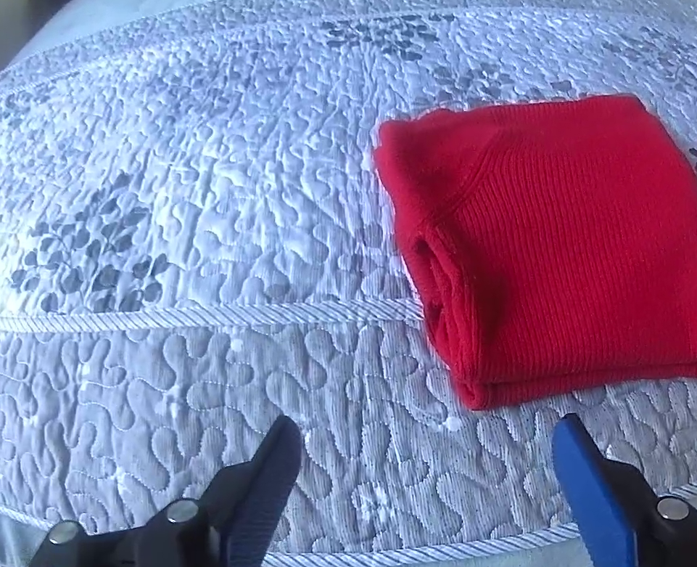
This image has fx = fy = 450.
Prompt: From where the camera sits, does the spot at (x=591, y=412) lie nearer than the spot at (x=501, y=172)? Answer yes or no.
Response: yes

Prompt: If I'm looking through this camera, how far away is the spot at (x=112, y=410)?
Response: 27.1 cm

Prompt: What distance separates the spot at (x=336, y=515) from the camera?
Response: 22.9 cm

